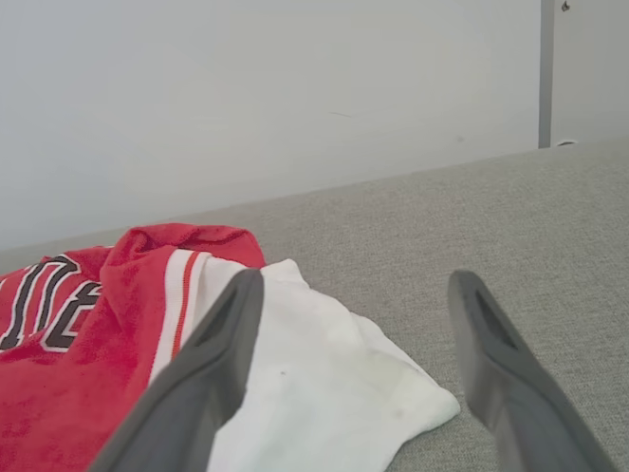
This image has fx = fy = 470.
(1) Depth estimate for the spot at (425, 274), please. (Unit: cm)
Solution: 28.0 cm
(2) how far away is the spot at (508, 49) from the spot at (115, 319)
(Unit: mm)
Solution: 484 mm
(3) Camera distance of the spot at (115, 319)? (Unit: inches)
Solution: 9.6 in
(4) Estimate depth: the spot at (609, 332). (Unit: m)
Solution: 0.215 m
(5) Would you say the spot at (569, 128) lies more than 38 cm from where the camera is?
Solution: yep
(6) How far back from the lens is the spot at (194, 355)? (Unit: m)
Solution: 0.085 m
